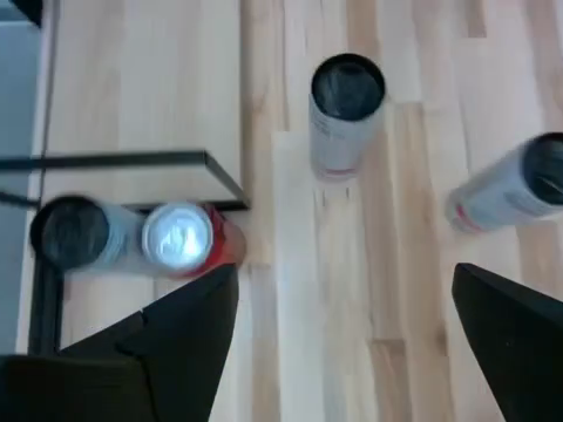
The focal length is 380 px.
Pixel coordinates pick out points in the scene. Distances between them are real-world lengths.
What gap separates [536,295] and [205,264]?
248mm

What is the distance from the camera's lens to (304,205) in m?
0.419

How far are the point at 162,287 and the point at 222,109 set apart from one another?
0.200m

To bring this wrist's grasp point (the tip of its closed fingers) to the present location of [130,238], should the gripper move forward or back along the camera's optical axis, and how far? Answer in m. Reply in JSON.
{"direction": "forward", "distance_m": 0.178}

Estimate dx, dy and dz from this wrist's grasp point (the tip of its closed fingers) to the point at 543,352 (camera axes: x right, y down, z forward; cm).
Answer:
(3.1, 0.6, -4.1)

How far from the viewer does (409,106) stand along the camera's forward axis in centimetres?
42.6

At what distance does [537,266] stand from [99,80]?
51.2 cm

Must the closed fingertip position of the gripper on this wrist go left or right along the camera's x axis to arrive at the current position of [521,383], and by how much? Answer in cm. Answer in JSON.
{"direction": "right", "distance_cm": 3.1}

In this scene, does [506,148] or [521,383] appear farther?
[506,148]

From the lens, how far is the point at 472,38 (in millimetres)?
435

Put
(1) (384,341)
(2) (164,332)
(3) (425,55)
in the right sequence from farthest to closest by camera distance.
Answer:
(3) (425,55) → (1) (384,341) → (2) (164,332)

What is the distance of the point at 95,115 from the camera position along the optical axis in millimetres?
420

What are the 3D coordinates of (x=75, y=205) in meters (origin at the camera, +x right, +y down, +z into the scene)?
(-0.140, -0.003, 0.270)

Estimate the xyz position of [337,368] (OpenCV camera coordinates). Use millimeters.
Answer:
(58, 164, 387)

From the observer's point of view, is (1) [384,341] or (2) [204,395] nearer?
(2) [204,395]

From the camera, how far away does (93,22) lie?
0.436 metres

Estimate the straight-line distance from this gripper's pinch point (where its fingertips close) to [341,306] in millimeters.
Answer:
309

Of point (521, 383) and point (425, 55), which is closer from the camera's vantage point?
point (521, 383)

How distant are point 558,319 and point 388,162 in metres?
0.366

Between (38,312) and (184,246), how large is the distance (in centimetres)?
23.9

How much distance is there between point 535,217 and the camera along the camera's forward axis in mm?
277

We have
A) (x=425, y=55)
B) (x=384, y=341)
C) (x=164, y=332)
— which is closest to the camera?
(x=164, y=332)

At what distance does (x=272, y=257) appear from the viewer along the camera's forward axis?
415 millimetres

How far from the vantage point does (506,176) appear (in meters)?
0.279

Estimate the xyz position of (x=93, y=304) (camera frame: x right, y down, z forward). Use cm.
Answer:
(-20.2, 10.1, 42.4)

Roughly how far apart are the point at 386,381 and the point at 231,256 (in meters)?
0.204

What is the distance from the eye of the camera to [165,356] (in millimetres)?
66
